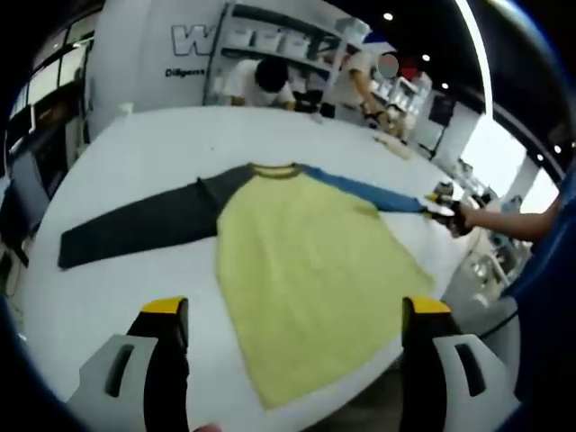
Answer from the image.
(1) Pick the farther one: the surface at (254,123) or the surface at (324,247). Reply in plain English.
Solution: The surface at (254,123) is the farther one.
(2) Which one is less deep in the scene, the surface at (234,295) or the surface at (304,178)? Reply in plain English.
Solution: Going with the surface at (234,295).
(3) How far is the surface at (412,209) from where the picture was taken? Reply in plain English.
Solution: 51 centimeters.
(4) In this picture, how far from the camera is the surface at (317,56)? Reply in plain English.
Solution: Close to 209 centimeters.
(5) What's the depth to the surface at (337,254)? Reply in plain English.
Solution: The camera is 31 centimeters from the surface at (337,254).
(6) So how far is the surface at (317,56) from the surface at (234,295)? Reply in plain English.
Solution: I'd say 315 centimeters.
